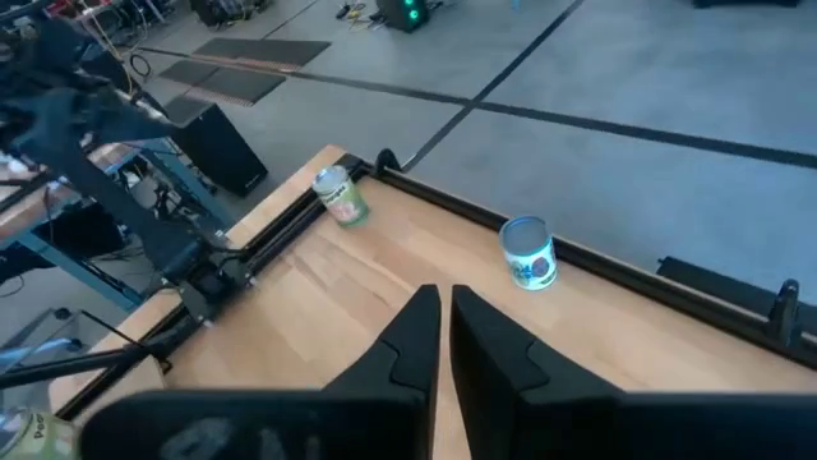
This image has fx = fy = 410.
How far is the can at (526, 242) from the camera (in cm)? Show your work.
Actual size ≈ 10.0 cm
Edges: (518, 218), (542, 288)
Size in the image = √((542 − 518)² + (288 − 218)²) = 74 px
Distance = focal length × actual size / size in the image = 410 × 10.0 / 74 = 55.4 cm
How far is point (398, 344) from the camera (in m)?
0.068
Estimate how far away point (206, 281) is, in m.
0.735
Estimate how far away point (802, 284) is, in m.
1.231
